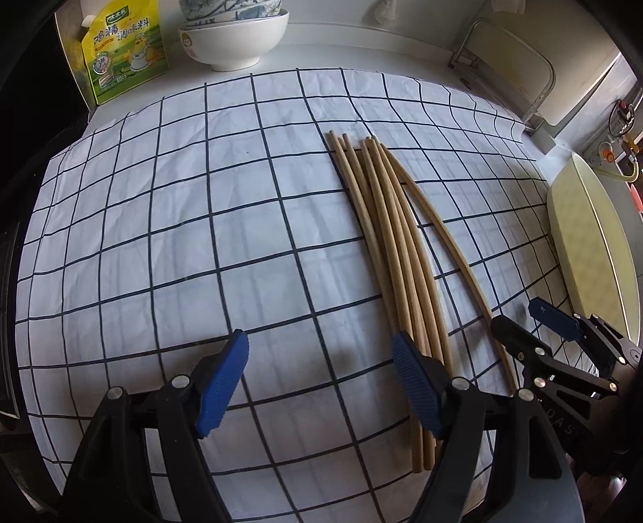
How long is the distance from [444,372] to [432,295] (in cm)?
7.0

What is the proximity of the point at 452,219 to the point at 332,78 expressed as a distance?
0.18 metres

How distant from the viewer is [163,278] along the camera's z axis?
5.08 inches

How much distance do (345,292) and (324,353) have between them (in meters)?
0.04

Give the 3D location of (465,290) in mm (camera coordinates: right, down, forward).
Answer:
(104, 14, 155)

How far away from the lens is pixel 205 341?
0.12 metres

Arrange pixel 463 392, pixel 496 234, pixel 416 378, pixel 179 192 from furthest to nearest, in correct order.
pixel 496 234
pixel 179 192
pixel 416 378
pixel 463 392

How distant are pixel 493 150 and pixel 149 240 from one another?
37.1 cm

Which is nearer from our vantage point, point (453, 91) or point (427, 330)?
point (427, 330)

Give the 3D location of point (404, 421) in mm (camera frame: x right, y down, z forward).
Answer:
(49, 89, 119)

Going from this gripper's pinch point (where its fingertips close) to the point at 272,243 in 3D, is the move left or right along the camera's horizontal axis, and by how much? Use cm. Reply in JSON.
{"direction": "left", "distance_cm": 2.9}

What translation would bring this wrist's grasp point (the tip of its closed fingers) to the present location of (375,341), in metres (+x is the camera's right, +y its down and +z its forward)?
(0.032, 0.006, 0.004)

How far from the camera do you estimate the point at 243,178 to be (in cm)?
15.8

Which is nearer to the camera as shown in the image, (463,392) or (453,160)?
(463,392)

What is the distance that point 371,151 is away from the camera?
179mm

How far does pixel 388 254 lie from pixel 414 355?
68 millimetres

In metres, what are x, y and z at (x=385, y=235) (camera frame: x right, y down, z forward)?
(0.040, -0.022, 0.149)

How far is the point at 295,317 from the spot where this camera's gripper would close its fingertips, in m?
0.02

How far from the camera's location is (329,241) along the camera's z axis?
15.1cm

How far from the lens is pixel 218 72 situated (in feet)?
0.71

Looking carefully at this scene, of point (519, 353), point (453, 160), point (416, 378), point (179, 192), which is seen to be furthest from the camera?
point (453, 160)

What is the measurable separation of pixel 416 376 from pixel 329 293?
69mm

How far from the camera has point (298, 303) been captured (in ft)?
0.45

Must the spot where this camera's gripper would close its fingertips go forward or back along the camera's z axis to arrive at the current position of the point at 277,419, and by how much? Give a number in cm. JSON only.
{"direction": "back", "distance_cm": 1.8}

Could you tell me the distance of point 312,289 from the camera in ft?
0.46

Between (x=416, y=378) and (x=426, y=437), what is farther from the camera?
(x=426, y=437)

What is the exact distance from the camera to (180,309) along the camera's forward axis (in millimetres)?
125
